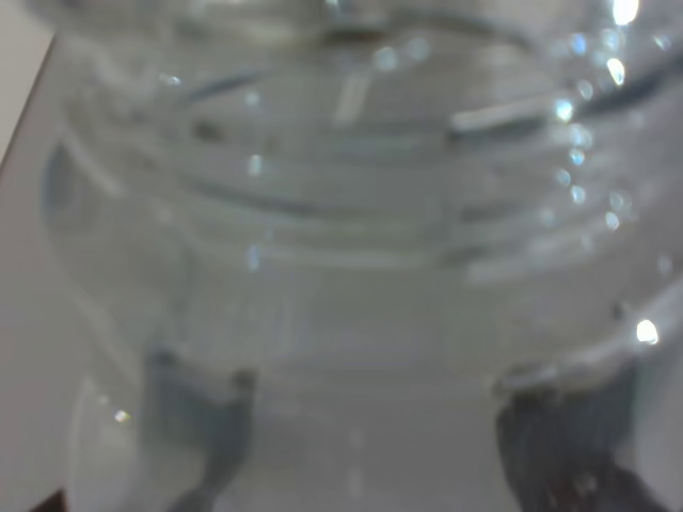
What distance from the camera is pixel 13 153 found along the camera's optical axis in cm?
27.6

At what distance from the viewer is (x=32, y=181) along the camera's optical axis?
10.82 inches

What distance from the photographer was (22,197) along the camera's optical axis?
27.5 cm

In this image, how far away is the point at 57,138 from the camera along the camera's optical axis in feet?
0.901

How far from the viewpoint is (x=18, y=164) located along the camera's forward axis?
276 mm

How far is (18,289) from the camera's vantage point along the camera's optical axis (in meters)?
0.275

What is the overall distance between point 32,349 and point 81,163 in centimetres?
8.0

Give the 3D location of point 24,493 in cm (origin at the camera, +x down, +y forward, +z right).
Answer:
(9.9, 27.4, -13.3)

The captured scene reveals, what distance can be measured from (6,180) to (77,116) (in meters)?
0.040

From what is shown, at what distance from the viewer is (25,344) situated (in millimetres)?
275

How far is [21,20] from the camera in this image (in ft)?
0.861

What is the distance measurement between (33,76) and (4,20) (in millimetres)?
24

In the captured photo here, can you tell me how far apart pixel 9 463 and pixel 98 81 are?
16.4 cm

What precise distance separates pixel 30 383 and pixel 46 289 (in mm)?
40

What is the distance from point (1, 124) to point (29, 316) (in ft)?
0.265

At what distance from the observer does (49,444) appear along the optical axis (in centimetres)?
27.3

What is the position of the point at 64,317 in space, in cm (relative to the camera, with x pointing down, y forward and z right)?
(2.5, 27.1, -11.6)

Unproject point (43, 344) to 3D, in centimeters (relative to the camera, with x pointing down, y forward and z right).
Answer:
(3.6, 27.3, -12.5)
